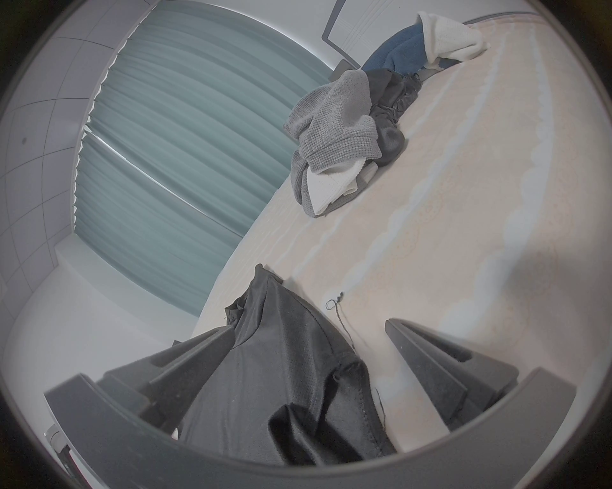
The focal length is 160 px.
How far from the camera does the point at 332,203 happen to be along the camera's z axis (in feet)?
0.68

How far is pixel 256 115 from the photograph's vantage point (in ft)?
3.55

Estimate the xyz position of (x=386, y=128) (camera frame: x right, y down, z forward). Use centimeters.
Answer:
(9.1, -13.2, 15.1)

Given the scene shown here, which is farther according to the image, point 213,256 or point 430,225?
point 213,256

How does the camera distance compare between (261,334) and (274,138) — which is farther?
(274,138)

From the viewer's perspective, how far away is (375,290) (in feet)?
0.34

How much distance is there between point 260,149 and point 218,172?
1.375ft

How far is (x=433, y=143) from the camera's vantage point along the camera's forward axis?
119 mm

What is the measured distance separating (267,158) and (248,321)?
4.455ft

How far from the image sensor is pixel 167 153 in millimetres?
1069

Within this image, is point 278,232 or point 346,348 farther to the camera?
point 278,232

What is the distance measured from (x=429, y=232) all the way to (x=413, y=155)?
3.94 inches

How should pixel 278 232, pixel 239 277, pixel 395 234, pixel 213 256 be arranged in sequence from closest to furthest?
1. pixel 395 234
2. pixel 278 232
3. pixel 239 277
4. pixel 213 256

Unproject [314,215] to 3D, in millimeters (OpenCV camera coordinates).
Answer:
(13, -44, 240)

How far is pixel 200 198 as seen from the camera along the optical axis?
133.5cm

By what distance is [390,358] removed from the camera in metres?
0.07

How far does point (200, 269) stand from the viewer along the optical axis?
1722 mm

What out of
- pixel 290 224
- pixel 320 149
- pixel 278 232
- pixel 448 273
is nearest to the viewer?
pixel 448 273

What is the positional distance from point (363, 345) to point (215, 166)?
1574mm

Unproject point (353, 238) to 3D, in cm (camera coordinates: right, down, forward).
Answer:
(4.5, -0.6, 15.2)

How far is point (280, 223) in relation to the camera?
16.79 inches

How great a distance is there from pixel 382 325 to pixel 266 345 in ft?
0.41

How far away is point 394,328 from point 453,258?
0.160 ft
